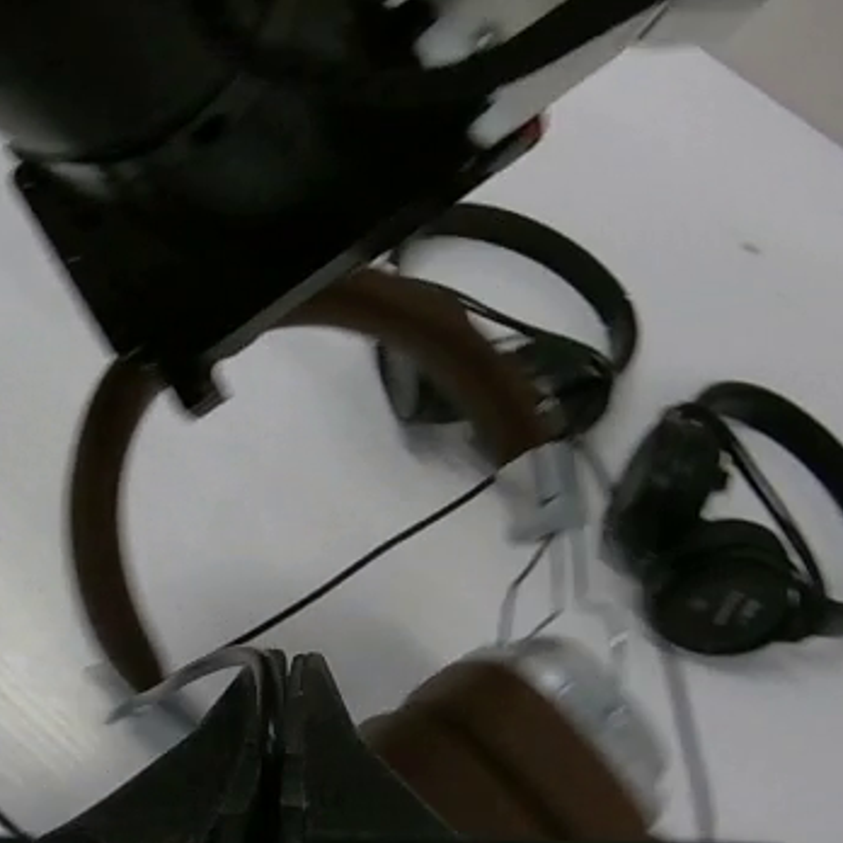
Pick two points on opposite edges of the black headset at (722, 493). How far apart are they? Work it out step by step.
Actual span ≈ 12.6 cm
Opposite edges: (669, 413), (815, 632)
Span in the image = √((815 - 669)² + (632 - 413)²) = 263 px
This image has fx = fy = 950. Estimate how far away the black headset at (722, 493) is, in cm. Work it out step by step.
Distance = focal length · actual span / span in the image = 950 · 12.6 / 263 = 45.5 cm
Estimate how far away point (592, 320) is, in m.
0.56
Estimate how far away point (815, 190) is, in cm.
64.8
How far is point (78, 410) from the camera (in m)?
0.47
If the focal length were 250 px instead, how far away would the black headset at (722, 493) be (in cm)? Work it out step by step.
Distance = focal length · actual span / span in the image = 250 · 12.6 / 263 = 12.0 cm
